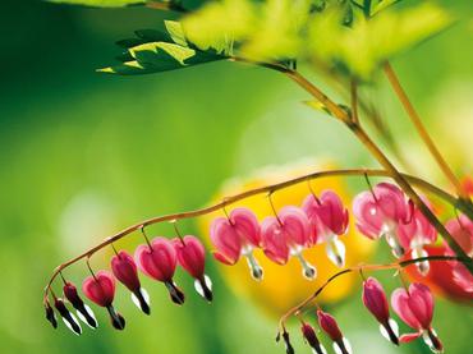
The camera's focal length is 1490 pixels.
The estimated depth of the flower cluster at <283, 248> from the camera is 24.0 in.
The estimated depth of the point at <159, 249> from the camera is 23.8 in.
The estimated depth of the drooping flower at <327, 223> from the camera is 23.9 in.
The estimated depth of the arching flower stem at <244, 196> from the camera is 22.9 in.
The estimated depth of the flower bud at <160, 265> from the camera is 23.6 in.
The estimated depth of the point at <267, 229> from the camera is 24.3 in.
